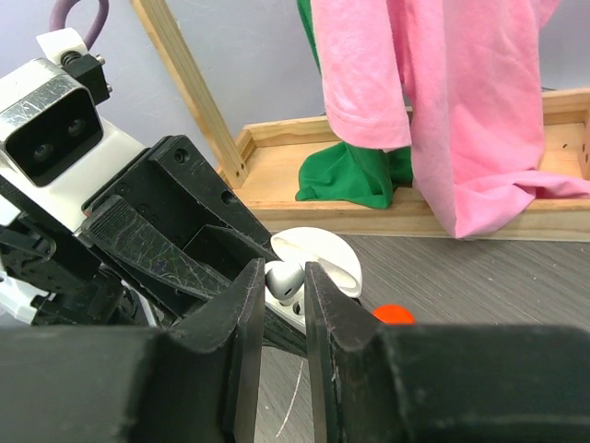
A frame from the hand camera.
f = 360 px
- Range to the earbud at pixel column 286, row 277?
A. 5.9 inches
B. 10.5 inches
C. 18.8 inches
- A
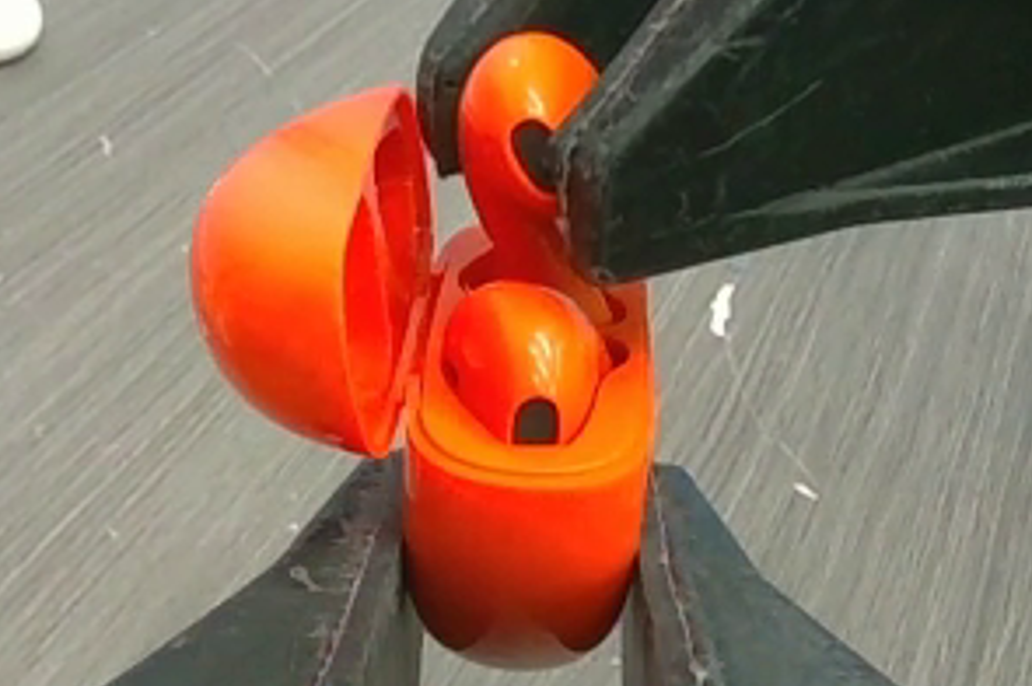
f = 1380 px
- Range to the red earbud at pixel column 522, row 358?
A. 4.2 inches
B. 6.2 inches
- A
